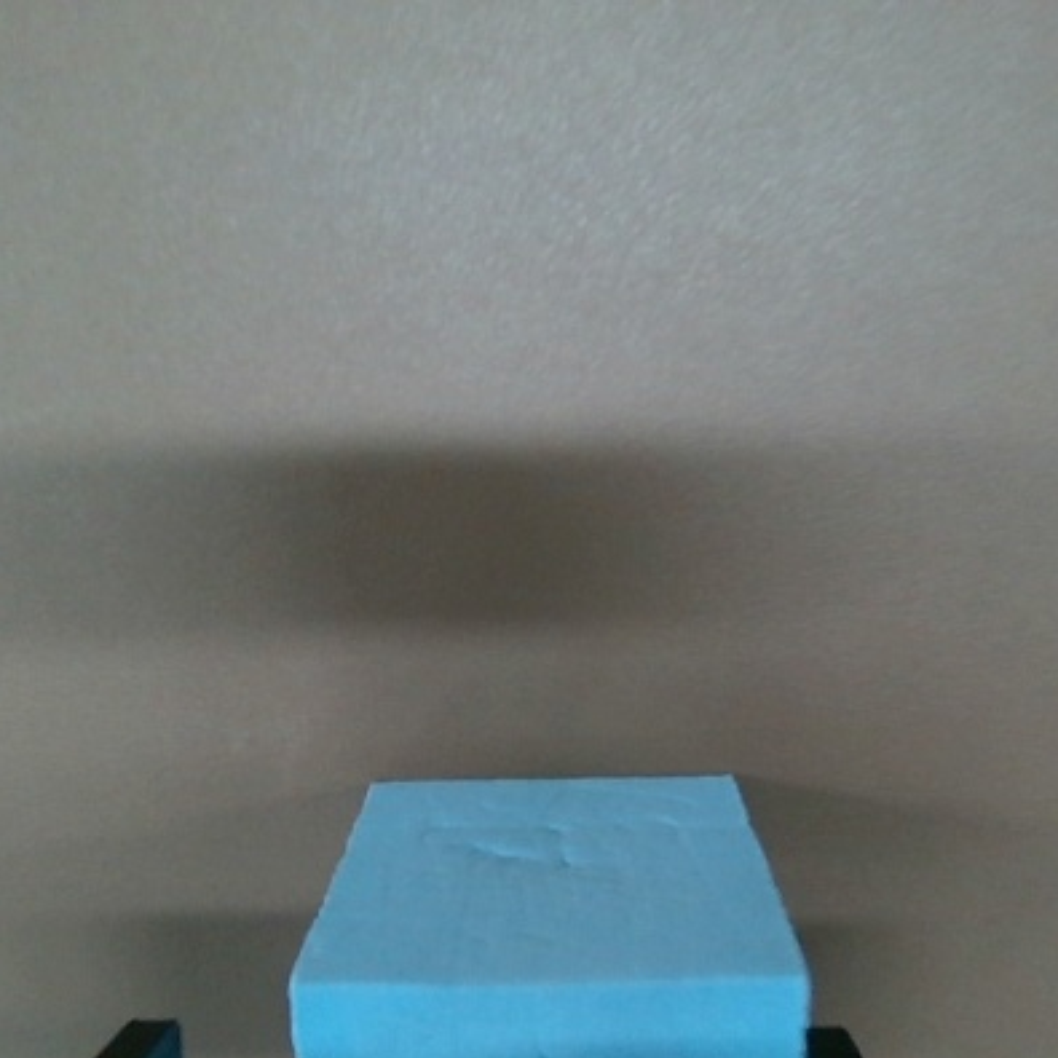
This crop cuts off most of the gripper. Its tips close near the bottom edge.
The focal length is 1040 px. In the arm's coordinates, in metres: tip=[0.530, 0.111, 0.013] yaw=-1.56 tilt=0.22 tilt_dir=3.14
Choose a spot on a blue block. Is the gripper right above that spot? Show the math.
Blue block: pixel (553, 992)
Where the gripper would land: (497, 984)
Offset right in the picture ≈ 0.010 m
Offset up in the picture ≈ 0.040 m
Picture right, in the arm's axes = (cos(yaw), sin(yaw)) = (cos(-1.56), sin(-1.56)) = (0.011, -1.000)
Picture up, in the arm's axes = (-sin(yaw), cos(yaw)) = (1.000, 0.011)
Move = offset right × picture right + offset up × picture up = 0.010 × (0.011, -1.000) + 0.040 × (1.000, 0.011) = (0.040, -0.010) m
Goal = tip + move = (0.530, 0.111) + (0.040, -0.010) = (0.570, 0.101) m
Distance to move = √(0.040² + (-0.010)²) = 0.041 m
Lined up (within 0.02 m)? 0.041 ≥ 0.02, so no
